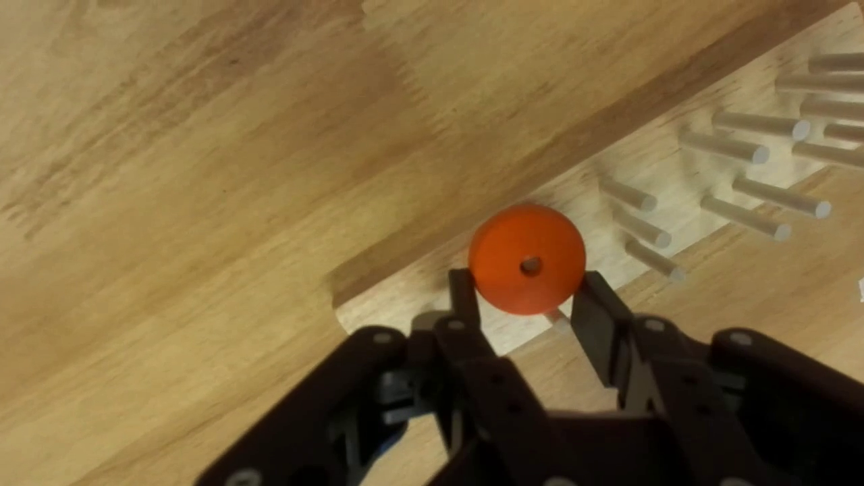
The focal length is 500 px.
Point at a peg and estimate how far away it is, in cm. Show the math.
Pixel: (739, 214)
Endpoints: (701, 202), (790, 235)
Apparent size = √((790 - 701)² + (235 - 202)²) = 95 px
True size ≈ 3.1 cm
Distance from the camera = focal length × true size / apparent size = 500 × 3.1 / 95 = 16.3 cm
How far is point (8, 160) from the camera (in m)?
0.151
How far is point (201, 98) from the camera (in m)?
0.156
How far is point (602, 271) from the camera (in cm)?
19.0
